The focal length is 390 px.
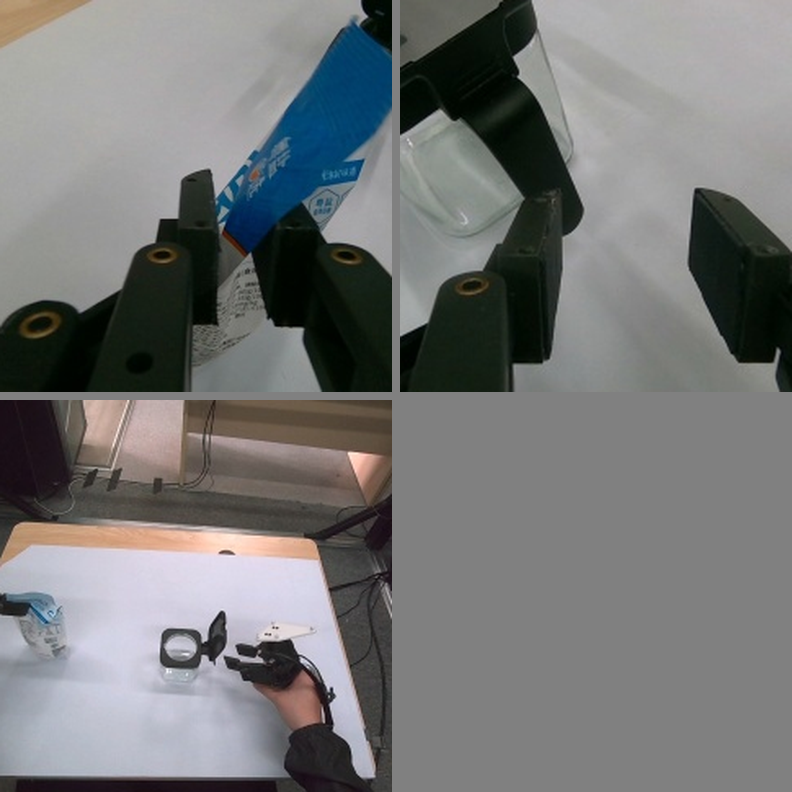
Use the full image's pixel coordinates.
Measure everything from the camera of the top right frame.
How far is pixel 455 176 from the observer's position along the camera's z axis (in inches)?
5.50

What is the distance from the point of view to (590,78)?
21.2cm

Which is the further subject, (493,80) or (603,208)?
(603,208)

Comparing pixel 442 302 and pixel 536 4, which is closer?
pixel 442 302

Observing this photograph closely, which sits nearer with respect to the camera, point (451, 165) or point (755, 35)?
point (451, 165)

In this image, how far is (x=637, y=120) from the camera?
0.191 metres

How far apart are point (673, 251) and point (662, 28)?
140mm

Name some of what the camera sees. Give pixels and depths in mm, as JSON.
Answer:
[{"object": "jar", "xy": [458, 178], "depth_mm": 141}]

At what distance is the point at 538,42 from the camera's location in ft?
0.436

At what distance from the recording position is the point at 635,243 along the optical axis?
0.156m

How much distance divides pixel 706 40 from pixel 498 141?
15.6 centimetres

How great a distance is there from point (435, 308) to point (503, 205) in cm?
10.8

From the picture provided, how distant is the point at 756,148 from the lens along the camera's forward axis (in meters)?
0.171

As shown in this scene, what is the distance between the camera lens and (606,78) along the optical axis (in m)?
0.210

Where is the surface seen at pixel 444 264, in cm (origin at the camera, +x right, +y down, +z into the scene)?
(-6.4, 2.9, 16.4)

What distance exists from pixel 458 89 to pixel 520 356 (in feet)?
0.216

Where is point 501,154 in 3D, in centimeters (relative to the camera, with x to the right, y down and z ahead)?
(-2.6, -1.1, 10.8)

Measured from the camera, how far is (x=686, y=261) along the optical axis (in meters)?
0.149
